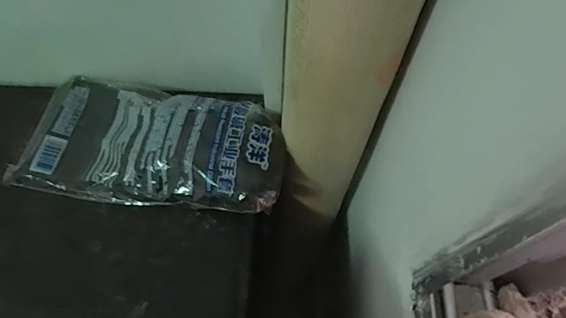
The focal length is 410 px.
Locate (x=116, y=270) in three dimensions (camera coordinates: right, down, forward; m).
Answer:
(-0.202, 0.135, 0.479)

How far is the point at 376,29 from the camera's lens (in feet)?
1.035

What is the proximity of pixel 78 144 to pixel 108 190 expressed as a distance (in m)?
0.089

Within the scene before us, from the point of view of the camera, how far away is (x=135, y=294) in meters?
0.467

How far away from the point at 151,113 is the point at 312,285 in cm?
81.9

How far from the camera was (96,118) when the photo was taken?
560 mm

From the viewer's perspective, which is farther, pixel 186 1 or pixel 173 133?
pixel 186 1

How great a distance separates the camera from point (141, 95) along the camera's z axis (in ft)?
1.844

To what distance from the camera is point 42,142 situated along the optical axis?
20.73 inches

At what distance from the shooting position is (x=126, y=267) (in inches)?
18.98

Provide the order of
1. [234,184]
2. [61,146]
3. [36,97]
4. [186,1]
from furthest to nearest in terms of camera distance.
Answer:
1. [186,1]
2. [36,97]
3. [61,146]
4. [234,184]

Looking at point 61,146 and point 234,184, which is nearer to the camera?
point 234,184

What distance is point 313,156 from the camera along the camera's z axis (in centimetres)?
50.0

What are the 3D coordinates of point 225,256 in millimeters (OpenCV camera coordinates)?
(-72, 121, 503)

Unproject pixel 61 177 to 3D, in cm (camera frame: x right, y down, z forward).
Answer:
(-28.9, 2.4, 51.7)

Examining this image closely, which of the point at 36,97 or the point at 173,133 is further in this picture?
the point at 36,97

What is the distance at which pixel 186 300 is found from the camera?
1.582 feet

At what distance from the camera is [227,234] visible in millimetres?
506

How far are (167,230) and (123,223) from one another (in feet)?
0.193

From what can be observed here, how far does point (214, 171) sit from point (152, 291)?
16.1 centimetres

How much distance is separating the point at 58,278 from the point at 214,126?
0.882ft

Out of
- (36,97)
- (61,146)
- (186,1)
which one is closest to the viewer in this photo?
(61,146)

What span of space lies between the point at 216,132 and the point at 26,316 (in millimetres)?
311
